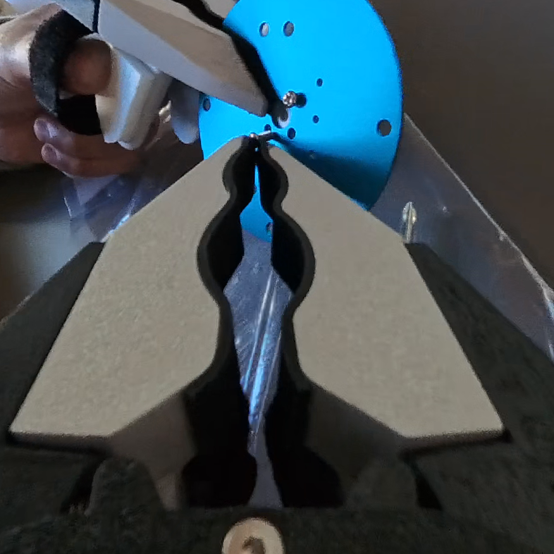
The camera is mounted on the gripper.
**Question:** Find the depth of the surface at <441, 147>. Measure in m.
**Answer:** 0.191

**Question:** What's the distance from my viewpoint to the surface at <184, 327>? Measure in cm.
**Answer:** 8.0

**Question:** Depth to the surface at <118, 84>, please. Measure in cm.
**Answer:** 17.2

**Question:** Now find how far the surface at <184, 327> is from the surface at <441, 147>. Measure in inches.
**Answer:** 5.8

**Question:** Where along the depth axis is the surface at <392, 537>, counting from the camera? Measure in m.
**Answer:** 0.056

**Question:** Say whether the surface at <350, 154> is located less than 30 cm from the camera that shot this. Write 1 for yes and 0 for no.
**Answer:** 1

